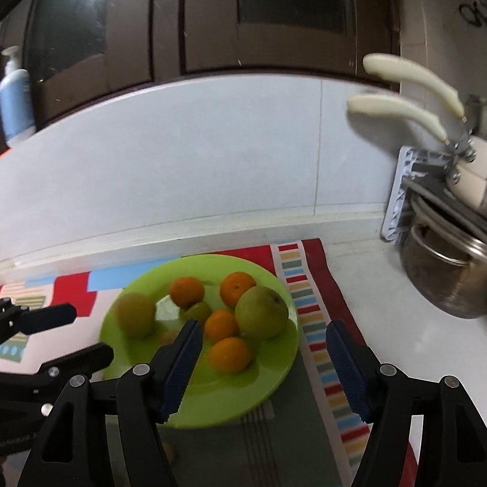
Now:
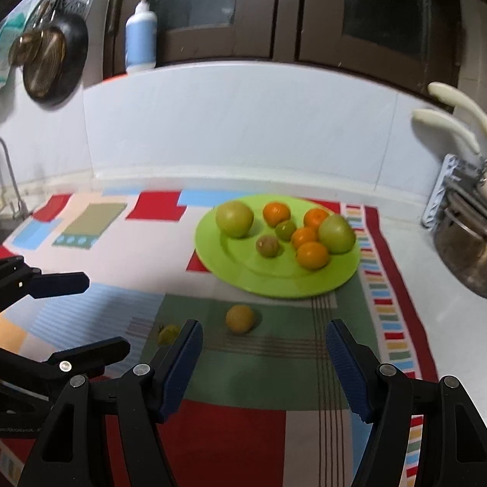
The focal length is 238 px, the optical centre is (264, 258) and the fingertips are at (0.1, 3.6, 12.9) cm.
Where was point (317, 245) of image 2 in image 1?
[234, 342]
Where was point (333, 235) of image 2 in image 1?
[254, 321]
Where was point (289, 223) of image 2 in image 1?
[202, 306]
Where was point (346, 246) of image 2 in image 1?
[276, 328]
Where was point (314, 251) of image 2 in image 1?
[232, 352]
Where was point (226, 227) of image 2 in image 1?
[127, 329]
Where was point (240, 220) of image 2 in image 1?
[139, 319]
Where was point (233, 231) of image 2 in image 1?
[134, 332]
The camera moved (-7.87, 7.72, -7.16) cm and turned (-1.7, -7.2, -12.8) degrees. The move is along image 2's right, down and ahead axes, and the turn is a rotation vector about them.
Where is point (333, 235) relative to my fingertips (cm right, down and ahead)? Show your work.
Match in image 1: (254, 321)
Lens distortion: small
Without the rotation = (254, 321) rotated by (1.7, 7.2, 12.8) degrees = (271, 313)
Shift in y = 313 - 235 = 78 px
Pixels from centre = 313 - 258 = 55 px
Depth = (focal length * move down - pixels from centre * move ahead) / shift = (238 * 7.72 - 55 * (-7.16)) / 78 = (1837.36 - (-393.8)) / 78 = 2231.16 / 78 = 28.6 cm
Right of the camera ~ 8.6 cm
Down from the camera ~ -2.9 cm
Offset = (right, down, depth) - fingertips = (8.6, -2.9, 28.6) - (0.1, 3.6, 12.9) = (8.5, -6.5, 15.7) cm
Between the fingers? no
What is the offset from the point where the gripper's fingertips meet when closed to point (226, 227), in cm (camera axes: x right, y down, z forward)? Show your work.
Match in image 1: (127, 329)
Lens distortion: too large to triangulate
Depth by eye ~ 29.9 cm
Right of the camera = (x - centre x) * depth / focal length = (226 - 264) * 29.9 / 238 = -4.8 cm
Down from the camera = (y - centre y) * depth / focal length = (227 - 258) * 29.9 / 238 = -3.9 cm
Offset = (right, down, depth) - fingertips = (-4.8, -3.9, 29.9) - (0.1, 3.6, 12.9) = (-4.9, -7.5, 17.0) cm
Between the fingers? no
